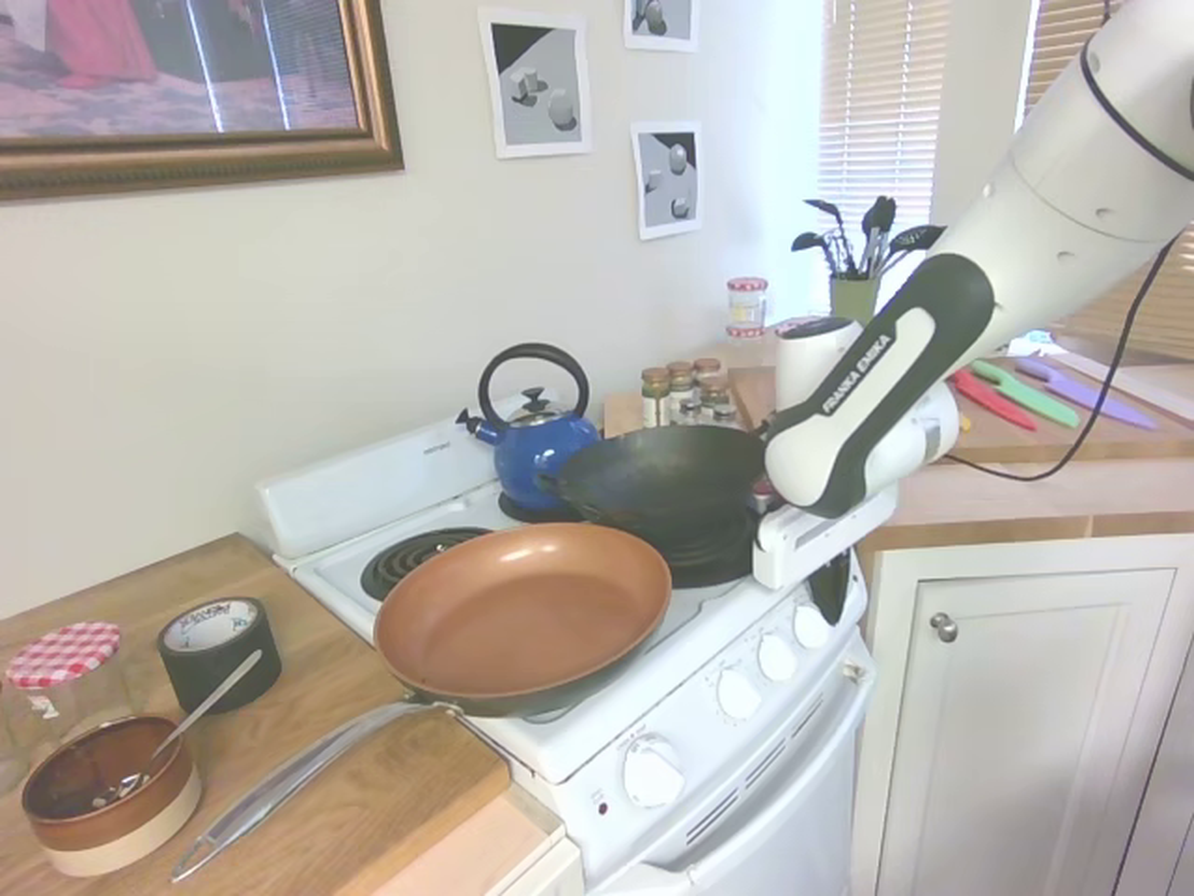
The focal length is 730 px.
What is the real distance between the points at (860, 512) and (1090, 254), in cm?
40.3
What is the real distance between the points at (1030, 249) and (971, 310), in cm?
4.6
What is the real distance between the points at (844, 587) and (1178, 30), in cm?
58.4
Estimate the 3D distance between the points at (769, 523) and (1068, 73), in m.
0.434
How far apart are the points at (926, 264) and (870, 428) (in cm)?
12.0
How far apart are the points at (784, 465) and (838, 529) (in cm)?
20.8
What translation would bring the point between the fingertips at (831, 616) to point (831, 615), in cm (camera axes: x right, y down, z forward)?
-0.5, -0.6, -1.7
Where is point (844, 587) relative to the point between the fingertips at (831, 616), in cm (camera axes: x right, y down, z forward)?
0.8, -3.8, -2.1
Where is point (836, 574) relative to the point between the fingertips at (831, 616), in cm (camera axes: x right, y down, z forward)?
-0.6, -5.5, -3.6
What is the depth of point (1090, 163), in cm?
39.9
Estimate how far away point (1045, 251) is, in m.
0.434
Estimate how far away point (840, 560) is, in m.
0.798
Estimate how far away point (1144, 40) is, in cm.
36.6
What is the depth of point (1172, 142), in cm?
37.4
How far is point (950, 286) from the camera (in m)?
0.460
